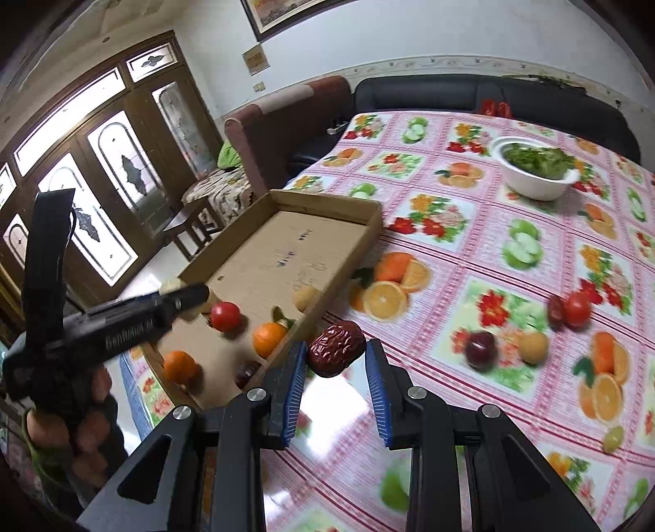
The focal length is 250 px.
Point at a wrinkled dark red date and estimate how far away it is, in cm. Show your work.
Pixel: (337, 353)
Endpoints: (311, 369), (360, 328)
Apparent size = √((360 − 311)² + (369 − 328)²) = 64 px
True size ≈ 3.0 cm
Distance from the camera = focal length × true size ÷ apparent size = 250 × 3.0 ÷ 64 = 11.7 cm
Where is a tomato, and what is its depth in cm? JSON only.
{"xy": [224, 316], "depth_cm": 23.8}
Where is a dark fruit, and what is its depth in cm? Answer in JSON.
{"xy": [247, 371], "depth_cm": 19.3}
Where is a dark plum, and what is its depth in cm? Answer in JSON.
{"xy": [481, 350], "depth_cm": 15.9}
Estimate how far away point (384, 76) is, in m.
1.254
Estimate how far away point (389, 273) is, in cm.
25.8
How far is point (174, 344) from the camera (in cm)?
26.4
